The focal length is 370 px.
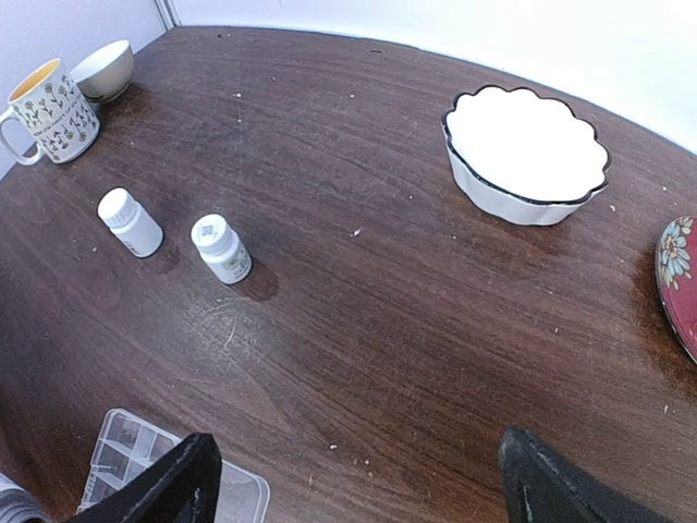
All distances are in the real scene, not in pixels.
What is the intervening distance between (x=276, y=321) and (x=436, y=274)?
11.4 centimetres

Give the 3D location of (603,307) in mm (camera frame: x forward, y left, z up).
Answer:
(224, -181, -35)

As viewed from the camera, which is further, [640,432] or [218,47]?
[218,47]

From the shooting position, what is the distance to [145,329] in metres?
0.25

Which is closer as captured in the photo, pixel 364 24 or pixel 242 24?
pixel 364 24

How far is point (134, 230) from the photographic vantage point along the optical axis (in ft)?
0.84

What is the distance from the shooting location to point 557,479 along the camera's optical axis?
61 mm

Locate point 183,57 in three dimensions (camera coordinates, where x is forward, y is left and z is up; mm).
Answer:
(485, 271, 320)

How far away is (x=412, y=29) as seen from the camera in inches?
16.84

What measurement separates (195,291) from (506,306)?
0.737 ft

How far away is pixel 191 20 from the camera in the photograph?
0.59 m

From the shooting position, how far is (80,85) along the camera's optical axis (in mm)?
380

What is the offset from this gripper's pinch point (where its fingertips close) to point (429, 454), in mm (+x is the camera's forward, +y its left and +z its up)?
(99, -42, -59)

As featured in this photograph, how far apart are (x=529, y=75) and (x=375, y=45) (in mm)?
203

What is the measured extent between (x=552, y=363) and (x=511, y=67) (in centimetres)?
36.5

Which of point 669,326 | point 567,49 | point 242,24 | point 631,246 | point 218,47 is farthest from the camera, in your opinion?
point 242,24

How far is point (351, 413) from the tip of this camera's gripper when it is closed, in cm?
12.2

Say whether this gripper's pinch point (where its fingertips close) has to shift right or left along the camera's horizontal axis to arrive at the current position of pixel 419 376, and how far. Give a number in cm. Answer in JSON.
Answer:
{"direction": "right", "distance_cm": 3.9}

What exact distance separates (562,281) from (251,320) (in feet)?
0.73

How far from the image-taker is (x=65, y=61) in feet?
1.52

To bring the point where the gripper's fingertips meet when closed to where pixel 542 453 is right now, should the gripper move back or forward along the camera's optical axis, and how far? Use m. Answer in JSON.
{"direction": "back", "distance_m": 0.021}

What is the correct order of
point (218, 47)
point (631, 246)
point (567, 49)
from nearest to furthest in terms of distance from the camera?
1. point (631, 246)
2. point (567, 49)
3. point (218, 47)

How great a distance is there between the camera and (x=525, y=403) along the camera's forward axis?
0.653ft

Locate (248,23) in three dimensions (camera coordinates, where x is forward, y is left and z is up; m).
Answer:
(0.542, 0.185, 0.414)

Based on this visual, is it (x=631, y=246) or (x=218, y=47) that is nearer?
(x=631, y=246)

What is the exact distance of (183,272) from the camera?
0.27m

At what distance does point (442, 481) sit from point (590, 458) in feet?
0.32
